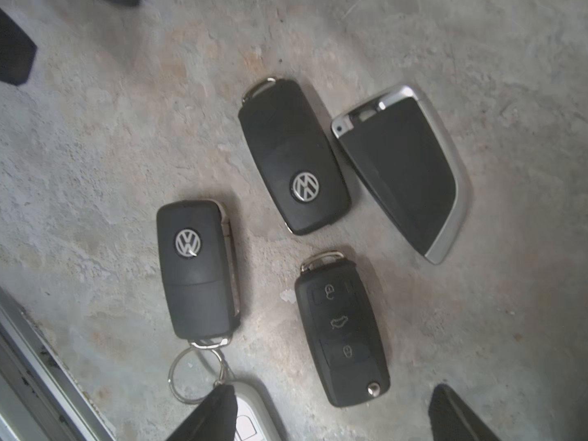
### left or right for the white remote near 254,436
left

### In the image seen by the wrist camera, must the arm shift upward or downward to aim at the white remote near 254,436?
down

### Forward gap along the gripper's pointing direction between gripper tips and the white remote near 254,436, in centimetres?
approx. 2.6 cm

